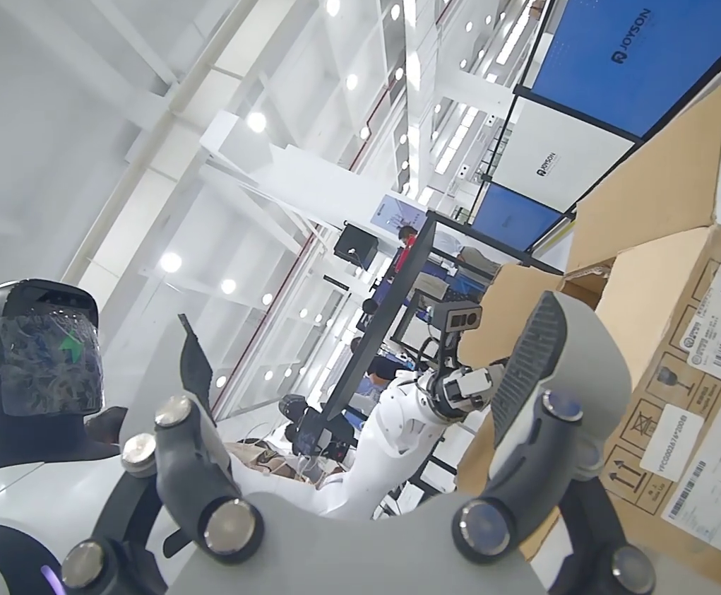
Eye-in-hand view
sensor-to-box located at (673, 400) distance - 0.225 metres
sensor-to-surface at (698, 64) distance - 1.714 metres
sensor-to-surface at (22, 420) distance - 0.414 metres
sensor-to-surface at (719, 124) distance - 0.224 metres
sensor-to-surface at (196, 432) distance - 0.078 metres
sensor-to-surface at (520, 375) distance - 0.092 metres
